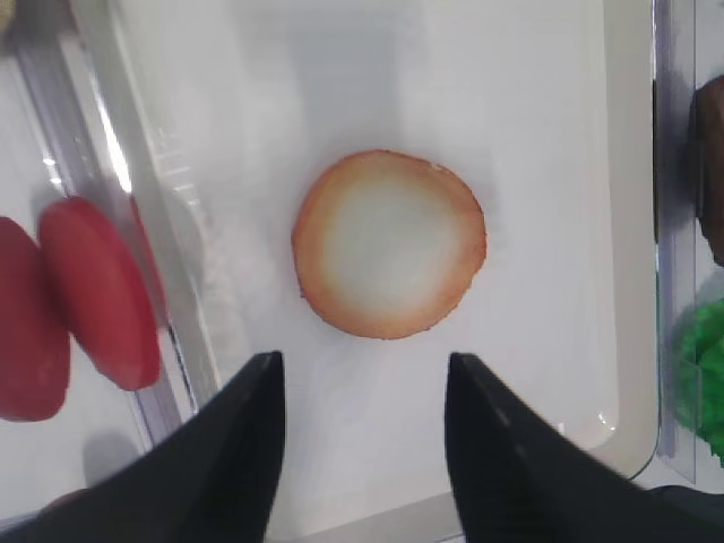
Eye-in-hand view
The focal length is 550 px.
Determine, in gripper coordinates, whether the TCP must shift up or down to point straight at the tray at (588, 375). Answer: down
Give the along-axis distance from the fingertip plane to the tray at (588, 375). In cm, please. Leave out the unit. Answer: 17.9
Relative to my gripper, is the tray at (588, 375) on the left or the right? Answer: right
